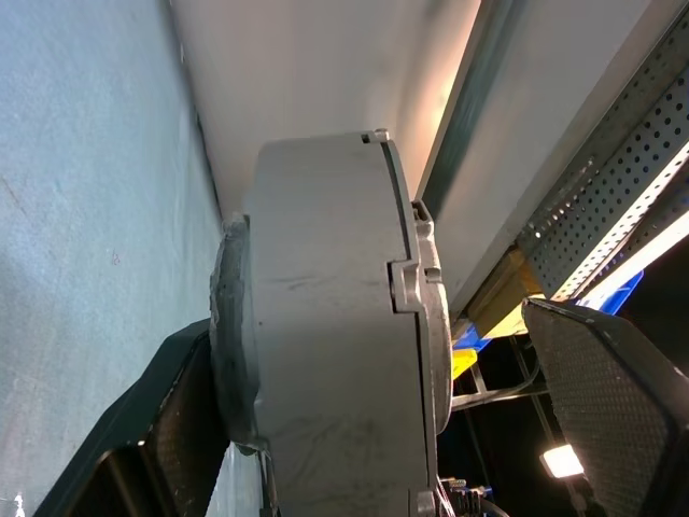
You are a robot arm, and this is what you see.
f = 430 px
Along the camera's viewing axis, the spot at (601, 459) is 7 centimetres out.
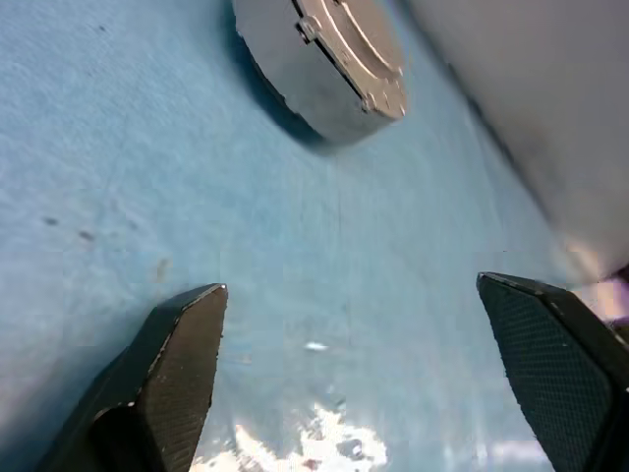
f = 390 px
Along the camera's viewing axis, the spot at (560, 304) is 7 centimetres out.
